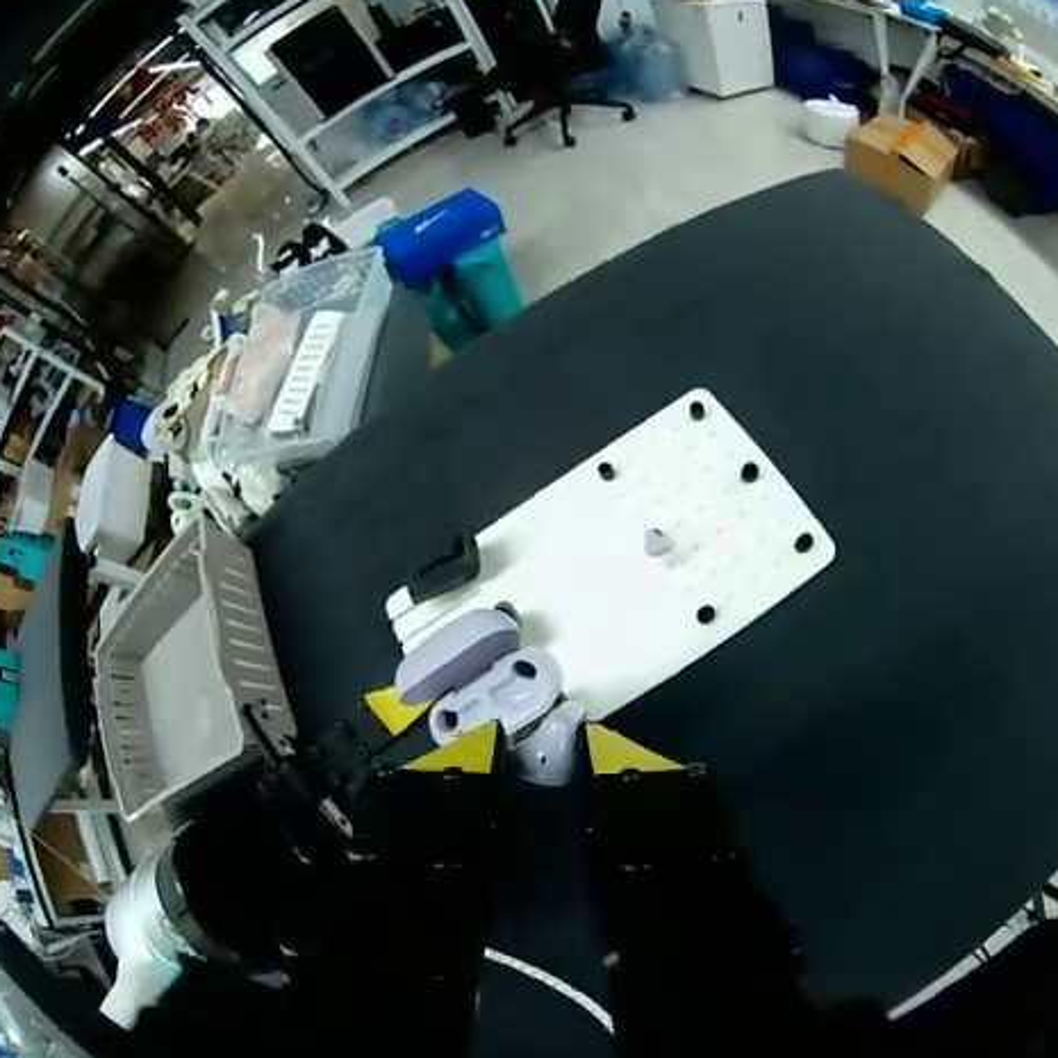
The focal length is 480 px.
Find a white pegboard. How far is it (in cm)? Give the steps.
Pixel: (613, 608)
Edge pixels: (544, 488), (674, 675)
Apparent size = √((674 - 544)² + (675 - 488)²) = 228 px
Actual size ≈ 16.0 cm
Distance = focal length × actual size / apparent size = 480 × 16.0 / 228 = 33.7 cm
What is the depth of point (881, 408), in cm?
28.9
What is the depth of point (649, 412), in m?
0.348
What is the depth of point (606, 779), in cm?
8.3
